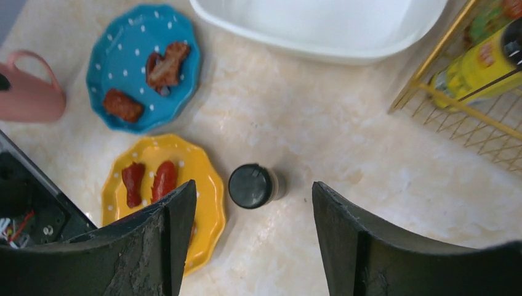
So, the blue dotted plate at (x=140, y=33) or the yellow plate at (x=154, y=149), which would you say is farther from the gripper's fingertips?
[a] the yellow plate [b] the blue dotted plate
b
If we want the gripper closer to the red sausage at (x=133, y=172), do we nudge it right or left?
[a] right [b] left
b
which way does the red sausage move in the image to get to the blue dotted plate at (x=140, y=33), up or down?
[a] down [b] up
b
Would the fingertips move past the red sausage with the gripper advancing 9 centimetres?
[a] Yes [b] No
b
